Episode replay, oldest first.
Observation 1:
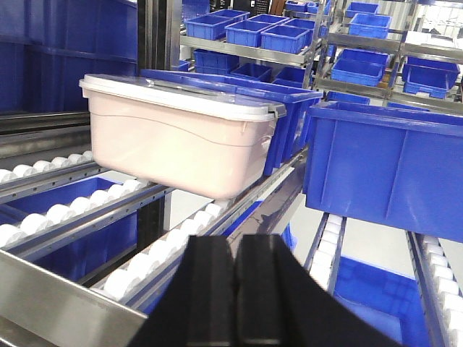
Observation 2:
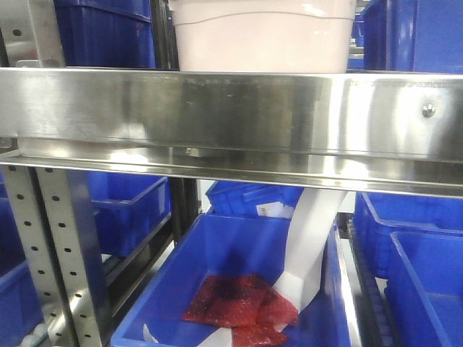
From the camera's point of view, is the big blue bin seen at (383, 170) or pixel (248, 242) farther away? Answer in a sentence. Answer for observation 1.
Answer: Between pixel (248, 242) and the big blue bin seen at (383, 170), the greater distance from the camera belongs to the big blue bin seen at (383, 170).
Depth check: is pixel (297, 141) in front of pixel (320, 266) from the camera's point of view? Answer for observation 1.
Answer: No.
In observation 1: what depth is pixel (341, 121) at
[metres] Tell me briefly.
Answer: The range from the camera to pixel (341, 121) is 0.529 m.
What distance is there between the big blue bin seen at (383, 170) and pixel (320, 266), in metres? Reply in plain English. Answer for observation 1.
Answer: Straight-line distance, the big blue bin seen at (383, 170) to pixel (320, 266): 0.187 m.
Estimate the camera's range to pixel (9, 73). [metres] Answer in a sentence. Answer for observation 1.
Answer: Judging by eye, pixel (9, 73) is 0.809 m from the camera.
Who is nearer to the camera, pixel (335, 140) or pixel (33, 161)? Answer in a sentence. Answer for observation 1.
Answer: Checking pixel (335, 140) against pixel (33, 161), the one with less depth is pixel (335, 140).
